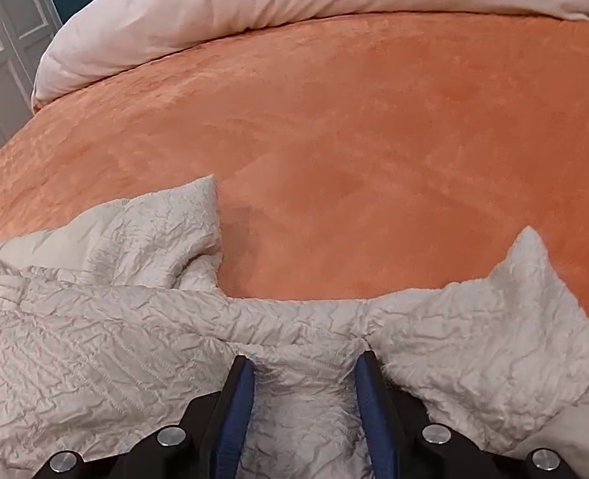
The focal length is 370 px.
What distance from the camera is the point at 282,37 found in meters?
0.573

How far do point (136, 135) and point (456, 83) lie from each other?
0.359 meters

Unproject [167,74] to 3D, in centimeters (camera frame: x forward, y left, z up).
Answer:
(59.6, 22.6, 29.6)

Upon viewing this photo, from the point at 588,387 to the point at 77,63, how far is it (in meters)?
1.038

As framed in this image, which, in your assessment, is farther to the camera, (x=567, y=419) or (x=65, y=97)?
(x=65, y=97)

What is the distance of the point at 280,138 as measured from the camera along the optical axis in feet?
0.973

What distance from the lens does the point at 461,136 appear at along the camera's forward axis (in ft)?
0.814

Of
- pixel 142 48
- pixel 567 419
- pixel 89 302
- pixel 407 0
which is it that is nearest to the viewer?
pixel 567 419

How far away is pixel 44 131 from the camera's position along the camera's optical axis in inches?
24.74

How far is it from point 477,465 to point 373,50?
1.517ft

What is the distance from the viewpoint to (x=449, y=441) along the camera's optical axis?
0.229ft

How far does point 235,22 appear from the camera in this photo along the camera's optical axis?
2.180 ft

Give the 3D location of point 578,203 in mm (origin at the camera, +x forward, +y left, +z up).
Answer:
(180, -172, 26)

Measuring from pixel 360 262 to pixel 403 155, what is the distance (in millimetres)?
99

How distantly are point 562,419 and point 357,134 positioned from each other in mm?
237

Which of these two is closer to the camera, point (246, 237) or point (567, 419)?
point (567, 419)

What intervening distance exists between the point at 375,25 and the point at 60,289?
55.8 centimetres

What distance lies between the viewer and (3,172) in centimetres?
54.9

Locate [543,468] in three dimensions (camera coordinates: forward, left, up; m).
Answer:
(0.055, -0.053, -0.047)

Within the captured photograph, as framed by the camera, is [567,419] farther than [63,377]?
No

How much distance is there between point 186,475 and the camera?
0.213 feet

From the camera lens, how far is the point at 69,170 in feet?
1.360

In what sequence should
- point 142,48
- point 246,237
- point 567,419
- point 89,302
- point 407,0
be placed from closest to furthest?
point 567,419, point 89,302, point 246,237, point 407,0, point 142,48
